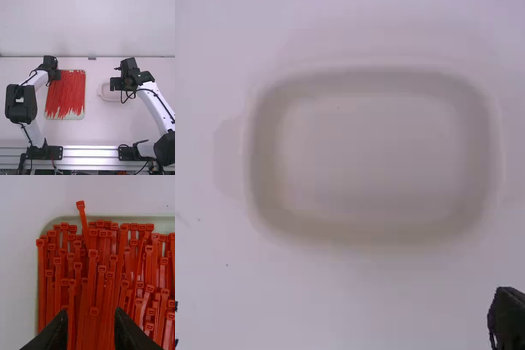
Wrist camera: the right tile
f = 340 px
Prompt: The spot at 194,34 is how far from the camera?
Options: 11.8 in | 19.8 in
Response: 11.8 in

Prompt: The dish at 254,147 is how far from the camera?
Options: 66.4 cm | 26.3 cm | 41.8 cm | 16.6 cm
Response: 26.3 cm

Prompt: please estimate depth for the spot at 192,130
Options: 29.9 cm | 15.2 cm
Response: 29.9 cm

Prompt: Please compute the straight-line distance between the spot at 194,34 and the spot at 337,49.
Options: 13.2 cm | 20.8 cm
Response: 13.2 cm

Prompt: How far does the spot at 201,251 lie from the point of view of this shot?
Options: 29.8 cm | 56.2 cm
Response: 29.8 cm

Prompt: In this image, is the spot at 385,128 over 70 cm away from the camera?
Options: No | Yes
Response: No

